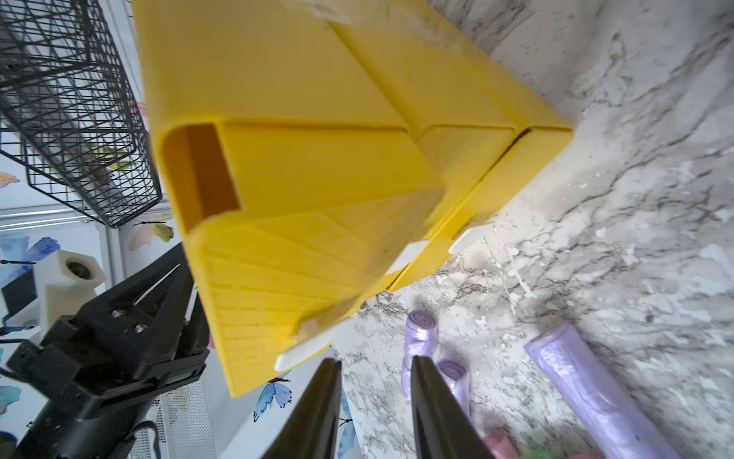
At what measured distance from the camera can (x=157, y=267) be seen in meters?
0.177

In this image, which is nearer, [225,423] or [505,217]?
[505,217]

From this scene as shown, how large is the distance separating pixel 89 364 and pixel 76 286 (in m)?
0.080

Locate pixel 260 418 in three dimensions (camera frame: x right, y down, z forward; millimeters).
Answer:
(-253, 414, 598)

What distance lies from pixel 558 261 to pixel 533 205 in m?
0.044

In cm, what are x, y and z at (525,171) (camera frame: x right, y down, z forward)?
(11.0, -3.7, 18.0)

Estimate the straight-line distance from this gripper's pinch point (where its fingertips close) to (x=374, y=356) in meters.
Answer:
0.408

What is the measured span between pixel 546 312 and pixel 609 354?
0.043 metres

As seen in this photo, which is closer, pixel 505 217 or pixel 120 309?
pixel 120 309

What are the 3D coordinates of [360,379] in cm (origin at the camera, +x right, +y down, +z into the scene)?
(-1.7, 29.4, 53.5)

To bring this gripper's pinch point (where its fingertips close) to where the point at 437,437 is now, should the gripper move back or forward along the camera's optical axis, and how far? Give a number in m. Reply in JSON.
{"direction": "back", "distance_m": 0.037}

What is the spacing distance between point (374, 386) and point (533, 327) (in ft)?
1.169

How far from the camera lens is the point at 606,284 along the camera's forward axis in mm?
177

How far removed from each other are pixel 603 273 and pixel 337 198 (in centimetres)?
20.9

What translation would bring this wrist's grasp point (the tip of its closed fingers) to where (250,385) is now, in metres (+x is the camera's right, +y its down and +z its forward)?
(-0.069, 0.034, 0.053)

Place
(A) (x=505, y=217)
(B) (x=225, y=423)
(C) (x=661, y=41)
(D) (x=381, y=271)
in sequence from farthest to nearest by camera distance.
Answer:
(B) (x=225, y=423)
(A) (x=505, y=217)
(C) (x=661, y=41)
(D) (x=381, y=271)

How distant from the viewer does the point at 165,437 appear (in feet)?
1.675

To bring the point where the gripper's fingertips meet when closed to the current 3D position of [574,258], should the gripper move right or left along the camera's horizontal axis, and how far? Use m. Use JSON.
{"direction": "right", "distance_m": 0.151}

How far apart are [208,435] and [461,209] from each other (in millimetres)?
685

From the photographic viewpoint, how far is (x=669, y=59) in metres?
0.138

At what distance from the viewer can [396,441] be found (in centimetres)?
45.4

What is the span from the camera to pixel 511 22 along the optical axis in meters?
0.198

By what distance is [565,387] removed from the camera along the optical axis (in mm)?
181

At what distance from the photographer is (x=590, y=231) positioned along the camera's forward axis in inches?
7.07

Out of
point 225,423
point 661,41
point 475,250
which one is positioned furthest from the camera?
point 225,423

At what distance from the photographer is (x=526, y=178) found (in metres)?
0.190

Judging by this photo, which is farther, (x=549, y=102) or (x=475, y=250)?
(x=475, y=250)
